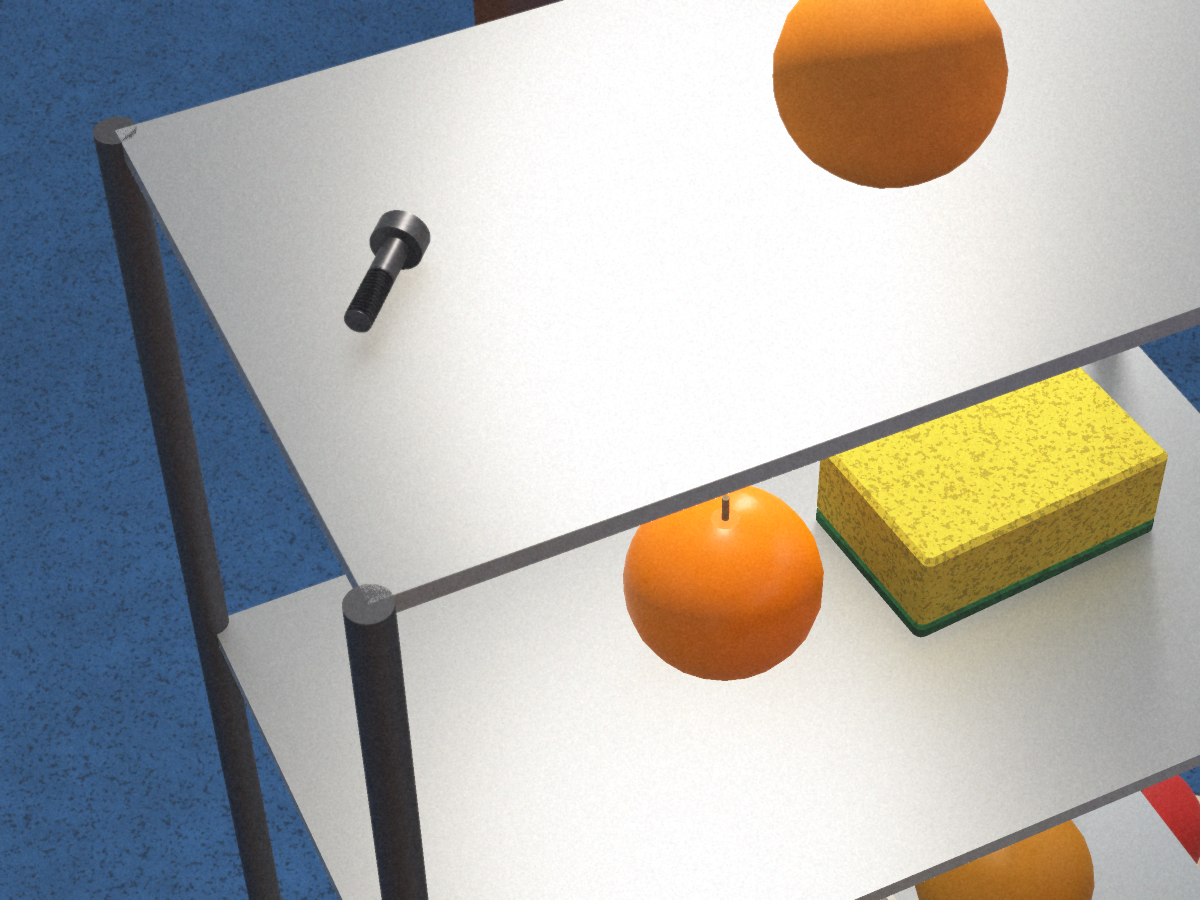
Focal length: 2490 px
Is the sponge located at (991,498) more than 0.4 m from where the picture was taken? Yes
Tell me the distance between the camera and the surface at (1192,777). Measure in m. Around 2.479 m
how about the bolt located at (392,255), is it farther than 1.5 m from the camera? No
